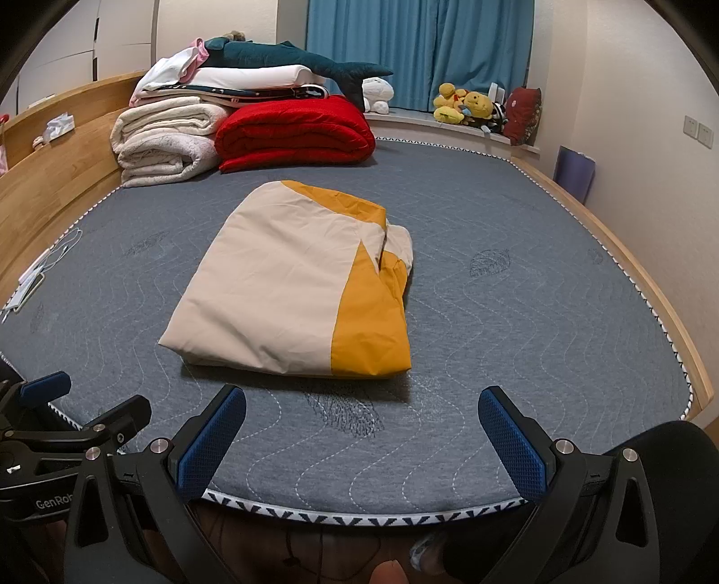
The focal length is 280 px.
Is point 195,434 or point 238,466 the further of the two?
point 238,466

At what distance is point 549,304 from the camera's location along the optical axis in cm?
43.6

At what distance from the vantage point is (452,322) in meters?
0.381

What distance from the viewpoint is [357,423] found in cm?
26.7

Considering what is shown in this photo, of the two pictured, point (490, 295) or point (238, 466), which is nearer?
point (238, 466)

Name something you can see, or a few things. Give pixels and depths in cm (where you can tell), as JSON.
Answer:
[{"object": "teal shark toy", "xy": [305, 62]}, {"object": "red quilt", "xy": [296, 130], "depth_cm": 79.3}]

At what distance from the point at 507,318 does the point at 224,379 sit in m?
0.409

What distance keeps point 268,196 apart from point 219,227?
0.733ft

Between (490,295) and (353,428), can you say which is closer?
(353,428)

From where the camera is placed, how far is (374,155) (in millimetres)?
1056

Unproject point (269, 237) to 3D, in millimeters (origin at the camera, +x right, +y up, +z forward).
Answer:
(-132, 94, 379)

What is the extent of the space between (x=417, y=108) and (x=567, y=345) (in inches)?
77.98

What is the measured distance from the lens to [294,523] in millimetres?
192

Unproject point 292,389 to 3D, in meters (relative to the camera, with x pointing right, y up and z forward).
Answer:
(-0.077, -0.097, 0.293)

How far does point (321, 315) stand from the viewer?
28.6 centimetres

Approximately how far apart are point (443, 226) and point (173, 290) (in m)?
0.580

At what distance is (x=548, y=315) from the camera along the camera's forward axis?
0.413 meters

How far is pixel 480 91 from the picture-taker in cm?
152.1
